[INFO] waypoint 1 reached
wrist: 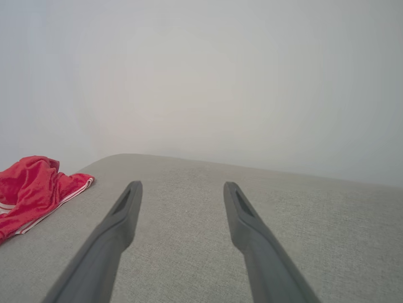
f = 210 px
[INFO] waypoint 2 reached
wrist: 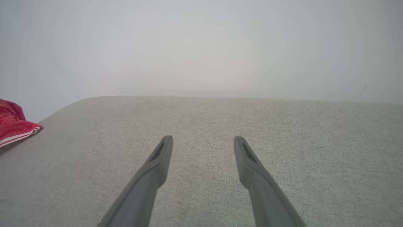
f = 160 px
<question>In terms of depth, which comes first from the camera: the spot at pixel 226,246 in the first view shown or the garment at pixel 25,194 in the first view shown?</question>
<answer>the spot at pixel 226,246 in the first view shown</answer>
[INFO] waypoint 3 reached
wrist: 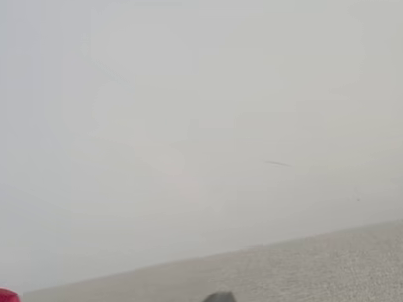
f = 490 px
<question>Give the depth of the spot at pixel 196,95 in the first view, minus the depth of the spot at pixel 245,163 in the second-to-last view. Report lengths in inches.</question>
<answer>19.2 inches</answer>
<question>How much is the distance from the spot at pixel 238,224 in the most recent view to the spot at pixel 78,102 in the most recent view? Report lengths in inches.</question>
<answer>8.4 inches</answer>
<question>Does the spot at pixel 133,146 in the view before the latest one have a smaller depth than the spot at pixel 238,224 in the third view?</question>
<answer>yes</answer>
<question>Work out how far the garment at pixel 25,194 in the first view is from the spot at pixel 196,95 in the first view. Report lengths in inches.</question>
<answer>17.7 inches</answer>
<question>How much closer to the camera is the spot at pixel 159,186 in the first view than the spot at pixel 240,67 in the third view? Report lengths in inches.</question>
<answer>5.4 inches</answer>
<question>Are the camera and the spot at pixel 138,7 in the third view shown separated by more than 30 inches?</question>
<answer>no</answer>
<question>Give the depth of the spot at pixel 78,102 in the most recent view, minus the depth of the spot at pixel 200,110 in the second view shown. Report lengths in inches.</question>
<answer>10.4 inches</answer>
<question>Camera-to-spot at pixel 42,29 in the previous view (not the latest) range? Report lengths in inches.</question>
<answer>22.6 inches</answer>
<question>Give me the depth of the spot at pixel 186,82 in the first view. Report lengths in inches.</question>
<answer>22.2 inches</answer>
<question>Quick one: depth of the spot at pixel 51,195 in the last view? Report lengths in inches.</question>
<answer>23.6 inches</answer>
